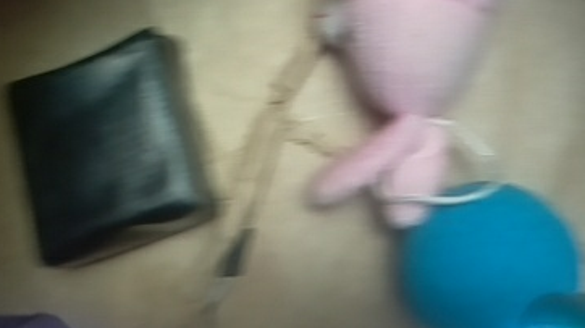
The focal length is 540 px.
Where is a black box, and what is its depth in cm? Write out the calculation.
Location: (109, 146)
Opposite edges: (86, 57), (133, 248)
Span in the image = √((133 − 86)² + (248 − 57)²) = 197 px
Actual span ≈ 4.9 cm
Depth = focal length × actual span ÷ span in the image = 540 × 4.9 ÷ 197 = 13.4 cm
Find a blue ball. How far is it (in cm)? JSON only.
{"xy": [485, 265], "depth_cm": 11.7}
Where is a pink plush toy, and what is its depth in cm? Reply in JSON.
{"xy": [422, 8], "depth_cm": 11.6}
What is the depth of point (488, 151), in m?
0.139
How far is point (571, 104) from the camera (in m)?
0.142
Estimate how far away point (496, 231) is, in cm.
11.8
